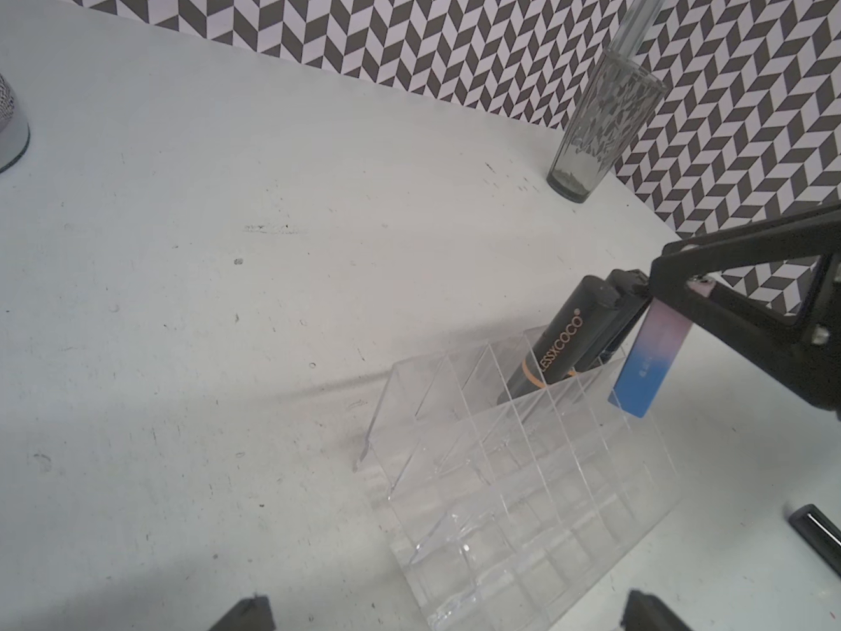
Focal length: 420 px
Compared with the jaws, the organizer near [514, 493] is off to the right.
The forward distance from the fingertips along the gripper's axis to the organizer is 11.8 cm.
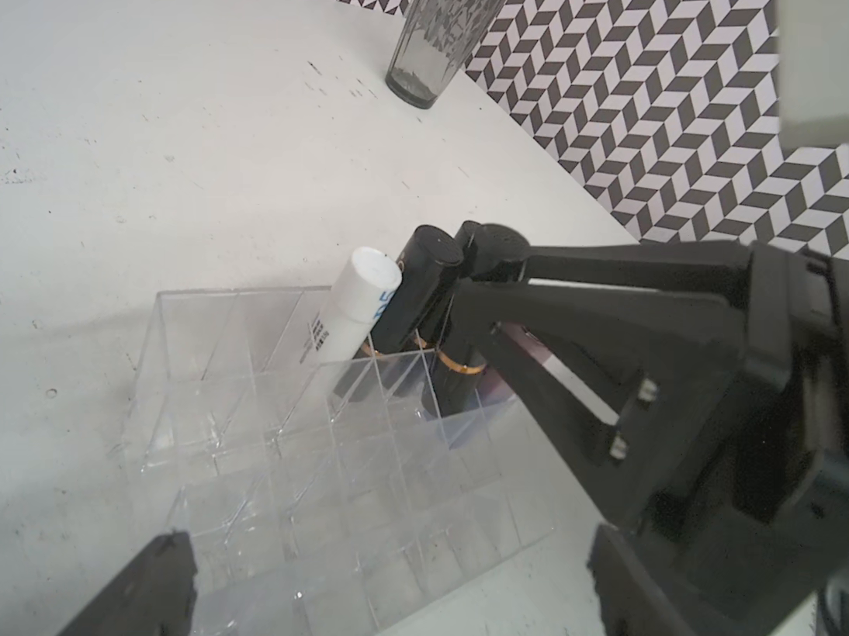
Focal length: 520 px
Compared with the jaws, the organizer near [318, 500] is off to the left.
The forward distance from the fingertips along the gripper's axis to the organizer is 8.5 cm.
